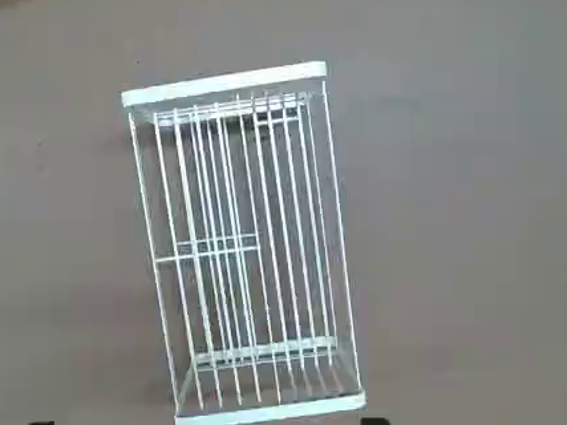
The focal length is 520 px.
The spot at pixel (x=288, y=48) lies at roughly 61.9 cm from the camera.
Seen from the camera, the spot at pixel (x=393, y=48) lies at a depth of 62.6 cm.
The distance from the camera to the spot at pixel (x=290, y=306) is 63.6 cm.
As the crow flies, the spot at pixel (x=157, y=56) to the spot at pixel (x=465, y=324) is 49.8 cm.
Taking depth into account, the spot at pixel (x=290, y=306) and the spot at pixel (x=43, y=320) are 31.1 cm apart.
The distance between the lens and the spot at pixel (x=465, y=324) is 65.1 cm.
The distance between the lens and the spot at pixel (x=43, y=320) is 61.7 cm.
